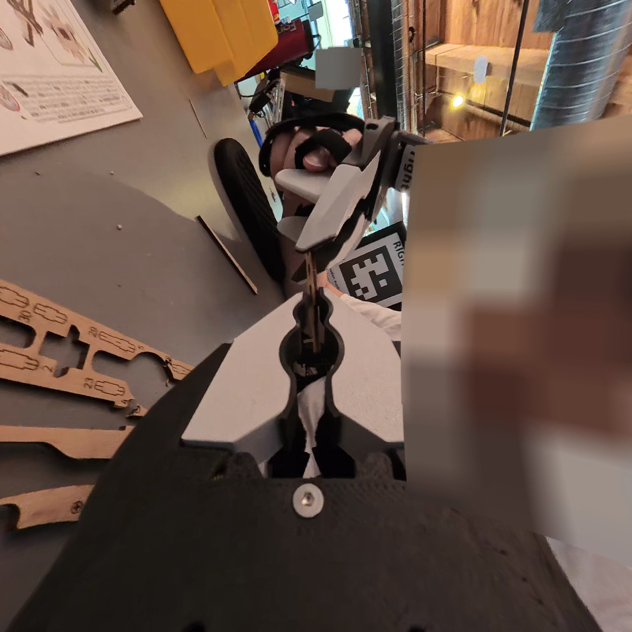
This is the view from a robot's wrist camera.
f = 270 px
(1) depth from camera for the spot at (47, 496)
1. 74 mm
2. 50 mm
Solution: 1. 74 mm
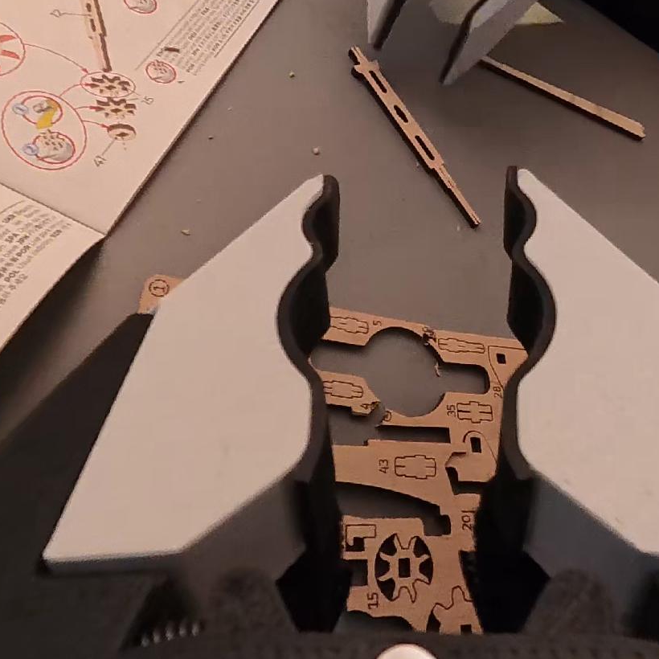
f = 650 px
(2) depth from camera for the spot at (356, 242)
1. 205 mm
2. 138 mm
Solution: 1. 205 mm
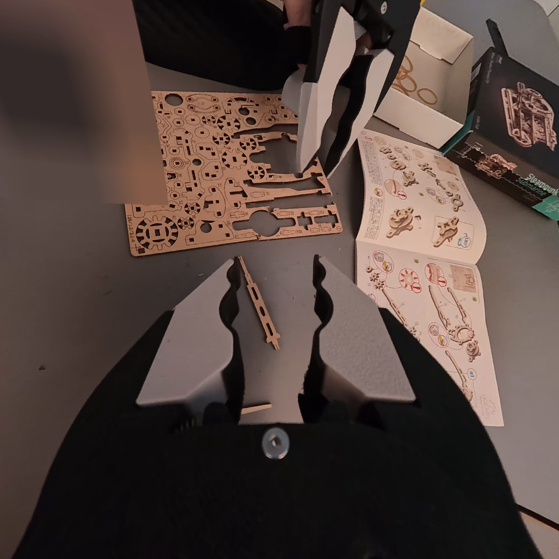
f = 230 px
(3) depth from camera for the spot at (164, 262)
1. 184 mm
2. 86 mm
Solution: 1. 184 mm
